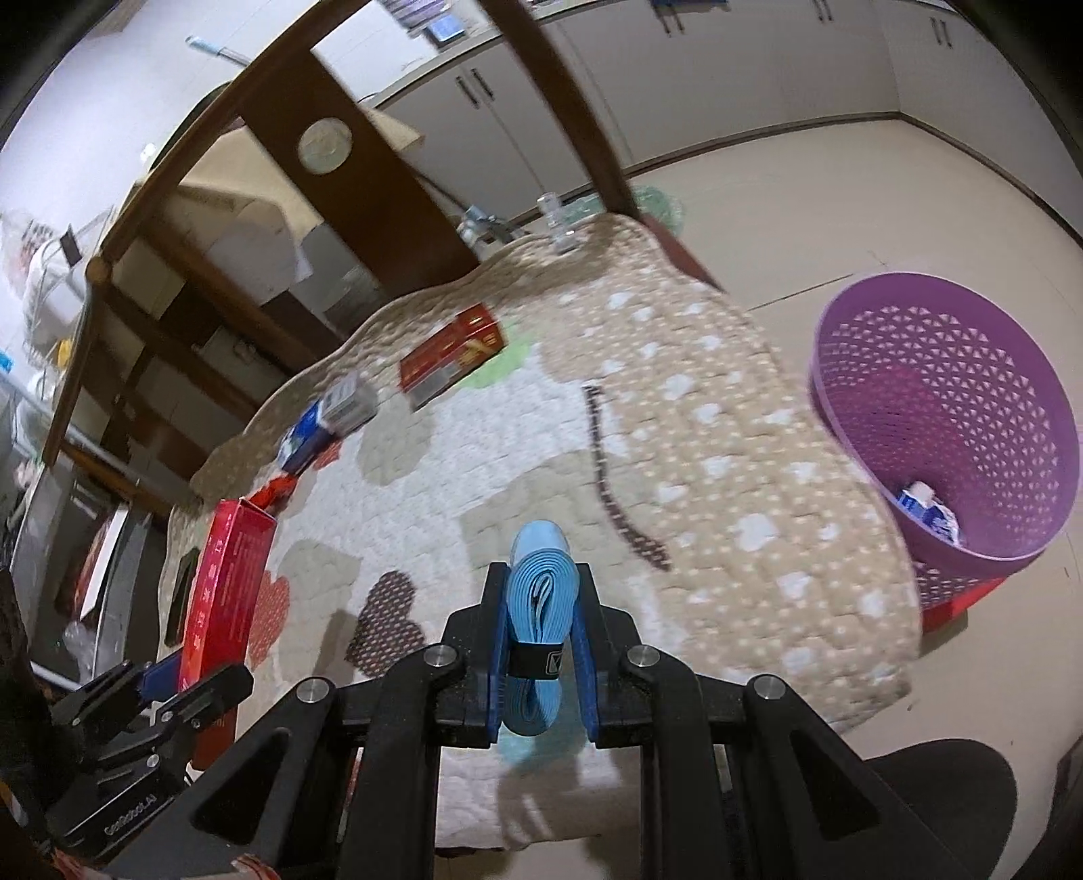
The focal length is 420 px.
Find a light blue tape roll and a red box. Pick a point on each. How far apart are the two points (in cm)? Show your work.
Light blue tape roll: pixel (543, 581), depth ≈ 10.1 cm
Red box: pixel (460, 346), depth ≈ 30.2 cm
Offset in the image plane ≈ 13.3 cm
Depth offset = 30.2 − 10.1 = 20.1 cm
Straight-line distance = √(offset in the image plane² + depth offset²) = √(13.3² + 20.1²) = 24.1 cm
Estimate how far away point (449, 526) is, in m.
0.25
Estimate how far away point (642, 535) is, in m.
0.18
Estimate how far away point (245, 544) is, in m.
0.15
